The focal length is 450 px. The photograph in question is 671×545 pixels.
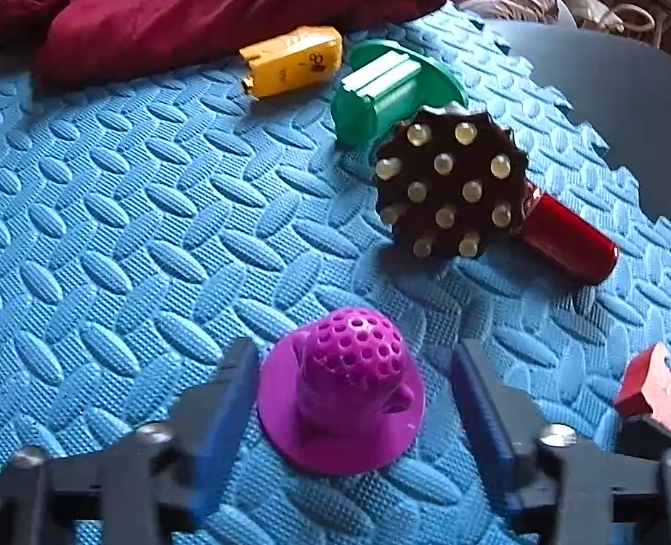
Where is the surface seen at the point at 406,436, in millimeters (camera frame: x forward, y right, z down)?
(140, 23, 55)

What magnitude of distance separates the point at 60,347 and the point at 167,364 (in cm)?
4.5

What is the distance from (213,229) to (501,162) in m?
0.12

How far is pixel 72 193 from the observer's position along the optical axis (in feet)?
0.62

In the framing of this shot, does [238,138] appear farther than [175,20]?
No

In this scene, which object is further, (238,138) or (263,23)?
(263,23)

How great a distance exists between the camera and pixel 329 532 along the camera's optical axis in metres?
0.12

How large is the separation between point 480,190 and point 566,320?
0.248 feet

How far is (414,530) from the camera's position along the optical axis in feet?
0.41

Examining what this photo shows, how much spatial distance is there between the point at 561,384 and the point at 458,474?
0.06 meters

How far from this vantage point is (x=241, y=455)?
0.445 ft

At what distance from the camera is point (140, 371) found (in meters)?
0.15

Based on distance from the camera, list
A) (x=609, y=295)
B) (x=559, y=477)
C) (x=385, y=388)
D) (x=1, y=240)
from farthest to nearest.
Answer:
(x=609, y=295), (x=1, y=240), (x=385, y=388), (x=559, y=477)

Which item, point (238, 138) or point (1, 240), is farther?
point (238, 138)

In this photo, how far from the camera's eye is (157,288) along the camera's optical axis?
6.55 inches

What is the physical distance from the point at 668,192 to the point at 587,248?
19.1 centimetres

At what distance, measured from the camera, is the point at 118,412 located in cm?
13.8

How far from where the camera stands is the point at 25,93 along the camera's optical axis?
232 mm

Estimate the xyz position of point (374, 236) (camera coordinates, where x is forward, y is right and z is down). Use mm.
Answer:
(193, 17, -15)

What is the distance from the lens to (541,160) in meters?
0.24

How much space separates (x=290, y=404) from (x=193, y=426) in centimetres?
6.4

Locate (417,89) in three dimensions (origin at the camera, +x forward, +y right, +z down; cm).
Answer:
(22.0, 4.4, -9.7)

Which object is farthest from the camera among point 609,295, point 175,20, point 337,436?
point 175,20
